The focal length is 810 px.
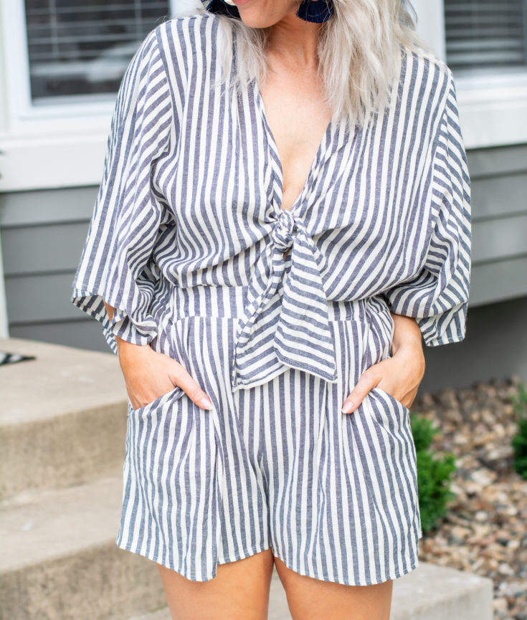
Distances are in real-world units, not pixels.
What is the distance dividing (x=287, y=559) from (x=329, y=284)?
0.44 metres

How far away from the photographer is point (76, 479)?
253 centimetres

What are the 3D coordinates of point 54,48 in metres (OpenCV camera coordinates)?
(-0.89, -1.12, 3.48)

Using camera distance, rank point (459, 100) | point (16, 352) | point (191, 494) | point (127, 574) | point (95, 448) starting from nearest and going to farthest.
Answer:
point (191, 494) < point (127, 574) < point (95, 448) < point (16, 352) < point (459, 100)

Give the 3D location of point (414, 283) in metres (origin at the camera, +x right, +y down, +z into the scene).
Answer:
(0.27, -0.05, 1.44)

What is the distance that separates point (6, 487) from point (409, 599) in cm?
120

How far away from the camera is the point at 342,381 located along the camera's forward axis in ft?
4.21

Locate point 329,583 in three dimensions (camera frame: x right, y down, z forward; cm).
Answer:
(10, 43, 128)

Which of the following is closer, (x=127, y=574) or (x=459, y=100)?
(x=127, y=574)

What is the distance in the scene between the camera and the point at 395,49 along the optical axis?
1.31 metres

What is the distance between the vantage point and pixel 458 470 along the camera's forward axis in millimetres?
3846

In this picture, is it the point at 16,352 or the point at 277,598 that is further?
the point at 16,352

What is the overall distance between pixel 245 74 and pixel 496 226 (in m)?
3.14

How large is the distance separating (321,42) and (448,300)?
0.48 m

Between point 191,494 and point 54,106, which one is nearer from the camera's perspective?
point 191,494

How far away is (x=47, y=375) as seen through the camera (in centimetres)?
284

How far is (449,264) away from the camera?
1381mm

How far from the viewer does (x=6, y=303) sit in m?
3.33

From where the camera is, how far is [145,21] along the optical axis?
11.8ft

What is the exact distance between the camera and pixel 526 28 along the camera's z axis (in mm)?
4645

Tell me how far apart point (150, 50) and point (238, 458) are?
66 cm

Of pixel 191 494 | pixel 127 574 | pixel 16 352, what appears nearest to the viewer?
pixel 191 494

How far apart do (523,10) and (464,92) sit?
35.3 inches
